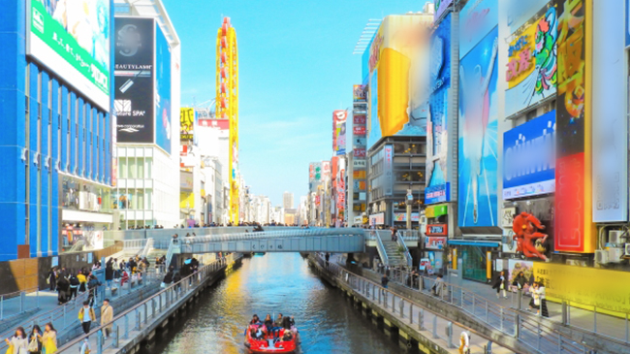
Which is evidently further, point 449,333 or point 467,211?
point 467,211

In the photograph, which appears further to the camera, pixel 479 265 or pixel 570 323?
pixel 479 265

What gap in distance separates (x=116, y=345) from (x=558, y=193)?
2079 cm

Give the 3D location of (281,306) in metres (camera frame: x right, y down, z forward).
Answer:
(-2.46, 9.54, 43.88)

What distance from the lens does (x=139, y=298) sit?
33.8 metres

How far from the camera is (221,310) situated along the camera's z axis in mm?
41844

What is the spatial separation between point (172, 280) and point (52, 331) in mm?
24099

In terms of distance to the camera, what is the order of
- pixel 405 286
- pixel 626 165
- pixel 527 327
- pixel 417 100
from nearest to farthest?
pixel 527 327 → pixel 626 165 → pixel 405 286 → pixel 417 100

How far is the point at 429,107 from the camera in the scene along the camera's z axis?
203 ft

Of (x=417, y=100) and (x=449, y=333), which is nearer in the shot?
(x=449, y=333)

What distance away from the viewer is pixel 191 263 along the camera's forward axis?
55.4 metres

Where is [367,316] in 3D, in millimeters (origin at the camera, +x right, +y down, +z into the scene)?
(3373, 8913, 38156)

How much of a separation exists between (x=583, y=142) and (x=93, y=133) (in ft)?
134

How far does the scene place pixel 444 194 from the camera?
173 feet

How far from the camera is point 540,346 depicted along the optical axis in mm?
18266

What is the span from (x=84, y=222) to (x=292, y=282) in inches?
950

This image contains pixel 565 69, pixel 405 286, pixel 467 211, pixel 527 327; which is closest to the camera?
pixel 527 327

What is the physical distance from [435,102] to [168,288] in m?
35.3

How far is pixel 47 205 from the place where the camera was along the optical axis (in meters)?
38.4

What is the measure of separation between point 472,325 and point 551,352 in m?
6.49

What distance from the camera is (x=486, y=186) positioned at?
43.1 metres

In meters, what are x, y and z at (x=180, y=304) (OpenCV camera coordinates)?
(-8.40, 7.94, 37.38)

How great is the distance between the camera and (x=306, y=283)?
209 feet
